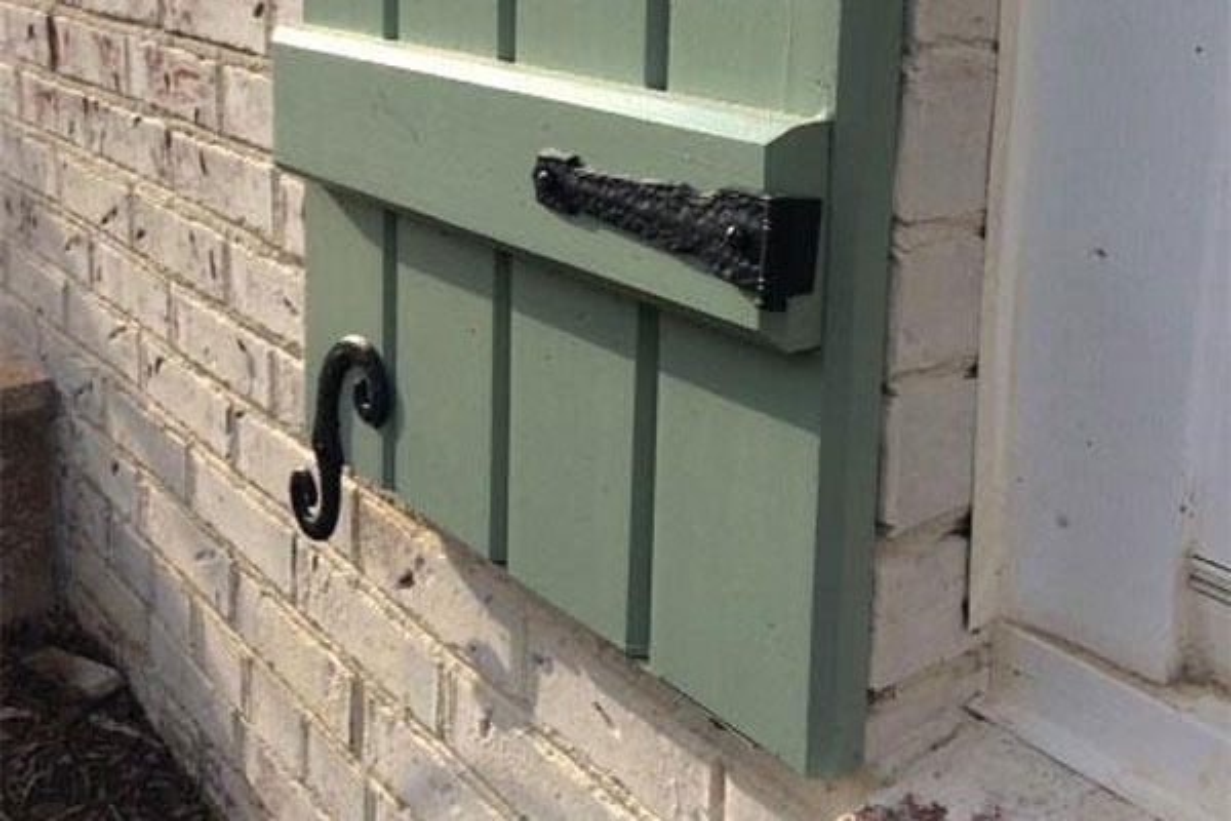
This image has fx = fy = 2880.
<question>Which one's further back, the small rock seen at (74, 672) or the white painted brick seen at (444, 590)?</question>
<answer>Looks like the small rock.</answer>
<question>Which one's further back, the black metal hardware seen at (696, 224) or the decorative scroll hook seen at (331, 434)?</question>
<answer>Looks like the decorative scroll hook.</answer>
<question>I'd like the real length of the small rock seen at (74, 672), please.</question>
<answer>8.6 cm end to end.</answer>
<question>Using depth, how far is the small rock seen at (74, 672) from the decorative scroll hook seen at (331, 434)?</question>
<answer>My estimate is 82.5 cm.</answer>
